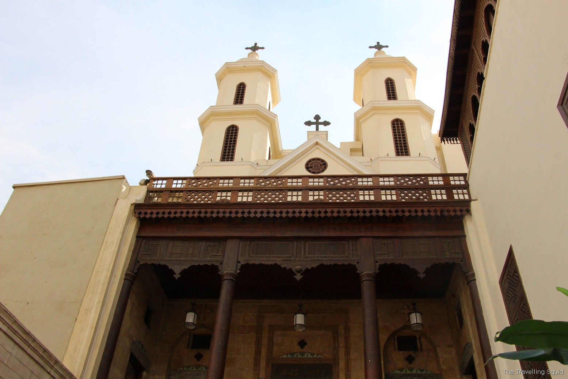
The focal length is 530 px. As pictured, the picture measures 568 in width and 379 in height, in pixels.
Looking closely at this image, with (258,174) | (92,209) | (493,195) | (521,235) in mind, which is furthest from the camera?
(258,174)

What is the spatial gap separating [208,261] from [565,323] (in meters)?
8.75

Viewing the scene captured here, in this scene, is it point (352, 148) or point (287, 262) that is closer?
point (287, 262)

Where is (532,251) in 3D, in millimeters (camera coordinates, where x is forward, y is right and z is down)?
(7707, 3597, 895)

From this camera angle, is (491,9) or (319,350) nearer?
(491,9)

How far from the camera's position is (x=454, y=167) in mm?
19422

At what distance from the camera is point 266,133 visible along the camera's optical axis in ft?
64.4

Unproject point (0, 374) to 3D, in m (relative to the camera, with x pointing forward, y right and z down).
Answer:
(6.48, -3.45, 2.26)

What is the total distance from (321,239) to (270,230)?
110 centimetres

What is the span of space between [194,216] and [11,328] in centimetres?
508

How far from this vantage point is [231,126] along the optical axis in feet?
64.0

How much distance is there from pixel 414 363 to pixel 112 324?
22.2 feet

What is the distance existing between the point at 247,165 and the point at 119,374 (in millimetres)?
8703

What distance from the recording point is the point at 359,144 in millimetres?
20219

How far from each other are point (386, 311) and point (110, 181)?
7.25 m

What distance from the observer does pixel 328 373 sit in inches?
476

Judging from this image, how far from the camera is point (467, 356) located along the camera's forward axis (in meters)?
11.1

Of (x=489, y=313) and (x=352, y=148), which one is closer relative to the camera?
(x=489, y=313)

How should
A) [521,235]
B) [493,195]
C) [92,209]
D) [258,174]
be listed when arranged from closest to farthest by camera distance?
[521,235] → [493,195] → [92,209] → [258,174]

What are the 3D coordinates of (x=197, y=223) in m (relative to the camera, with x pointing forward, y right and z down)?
(11.52, -1.87, 0.73)

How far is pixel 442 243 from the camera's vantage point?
1091cm

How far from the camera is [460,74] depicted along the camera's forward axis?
38.3ft

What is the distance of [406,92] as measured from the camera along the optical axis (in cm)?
2041
